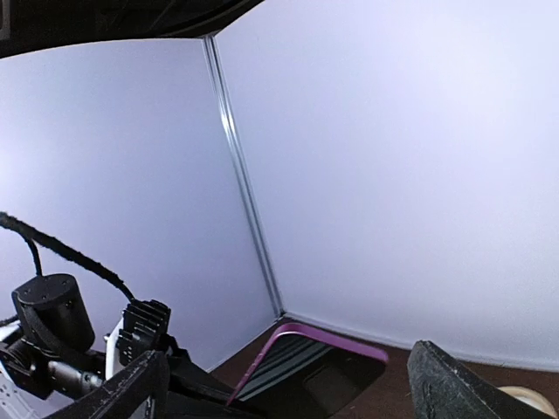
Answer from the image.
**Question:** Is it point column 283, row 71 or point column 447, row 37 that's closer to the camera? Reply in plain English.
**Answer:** Point column 447, row 37 is in front.

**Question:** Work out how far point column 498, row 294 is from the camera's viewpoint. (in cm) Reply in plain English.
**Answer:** About 49 cm.

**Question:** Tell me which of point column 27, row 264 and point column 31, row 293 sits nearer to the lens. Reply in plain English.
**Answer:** Pretty sure it's point column 31, row 293.

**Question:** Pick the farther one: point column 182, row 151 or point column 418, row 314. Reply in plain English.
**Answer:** Point column 182, row 151, I'd say.

